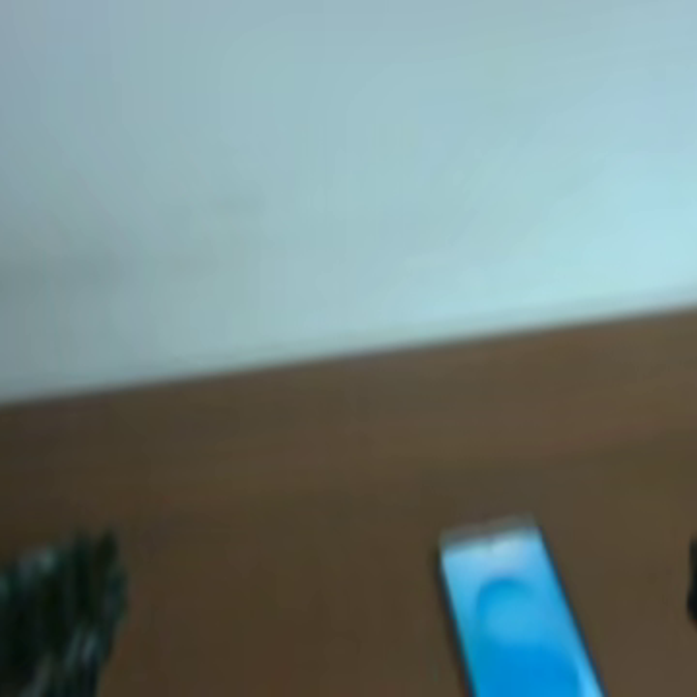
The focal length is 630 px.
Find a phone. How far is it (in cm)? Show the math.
Position in the image: (523, 649)
Edges: (458, 632), (566, 602)
Size in the image = √((566 - 458)² + (632 - 602)²) = 112 px
True size ≈ 7.4 cm
Depth = focal length × true size / size in the image = 630 × 7.4 / 112 = 41.6 cm
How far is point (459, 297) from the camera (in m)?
0.59
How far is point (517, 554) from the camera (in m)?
0.43
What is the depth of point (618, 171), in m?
0.53
